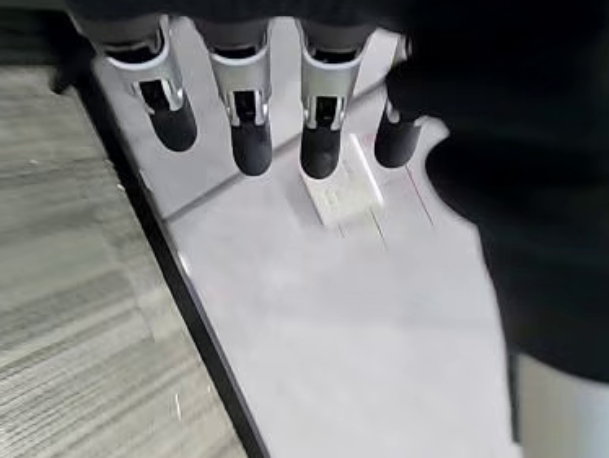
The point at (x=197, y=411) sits 76.6 cm from the camera.
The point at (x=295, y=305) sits 71.0 cm from the camera.
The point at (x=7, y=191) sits 66.9 cm from the camera.
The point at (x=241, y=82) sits 15.6 cm from the camera.
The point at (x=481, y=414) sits 59.3 cm from the camera.
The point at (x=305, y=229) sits 67.0 cm from the camera.
